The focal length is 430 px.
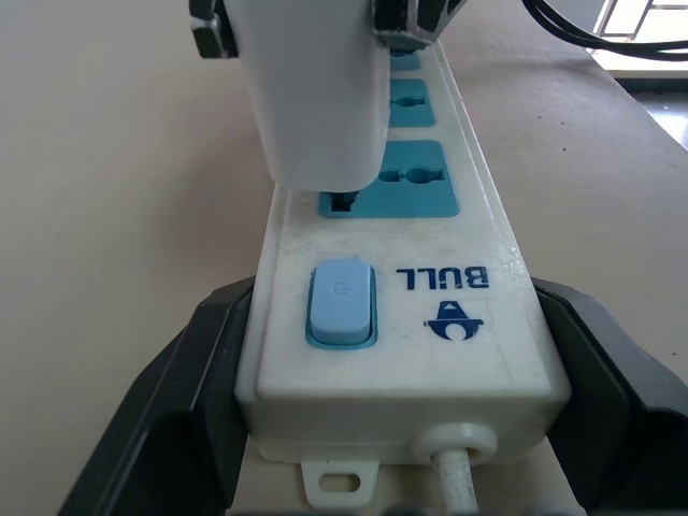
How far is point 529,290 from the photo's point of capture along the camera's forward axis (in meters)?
0.084

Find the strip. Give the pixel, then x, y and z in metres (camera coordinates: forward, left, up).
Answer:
[397, 323], at (0.078, -0.010, -0.012)

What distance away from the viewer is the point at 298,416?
76 mm

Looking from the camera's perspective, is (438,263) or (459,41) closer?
(438,263)

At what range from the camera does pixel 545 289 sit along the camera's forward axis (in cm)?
8.6

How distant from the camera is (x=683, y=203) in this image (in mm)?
154

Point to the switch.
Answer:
(342,304)

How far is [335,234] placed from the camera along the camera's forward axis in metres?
0.098

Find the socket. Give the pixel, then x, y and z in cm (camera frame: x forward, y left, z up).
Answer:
(392, 182), at (11.0, -1.3, 2.0)

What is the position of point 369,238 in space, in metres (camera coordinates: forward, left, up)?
(0.097, -0.006, 0.005)

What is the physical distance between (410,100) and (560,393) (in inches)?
4.23

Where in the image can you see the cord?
(458, 483)

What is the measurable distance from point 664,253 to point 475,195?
0.078m

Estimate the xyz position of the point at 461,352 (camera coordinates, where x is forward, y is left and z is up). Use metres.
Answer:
(0.073, -0.020, -0.016)

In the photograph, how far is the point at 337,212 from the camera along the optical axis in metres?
0.104

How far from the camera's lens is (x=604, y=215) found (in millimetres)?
150

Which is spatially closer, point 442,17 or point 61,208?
point 442,17

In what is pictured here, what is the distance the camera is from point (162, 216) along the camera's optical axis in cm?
14.9

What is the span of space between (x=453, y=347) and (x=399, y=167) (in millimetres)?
57
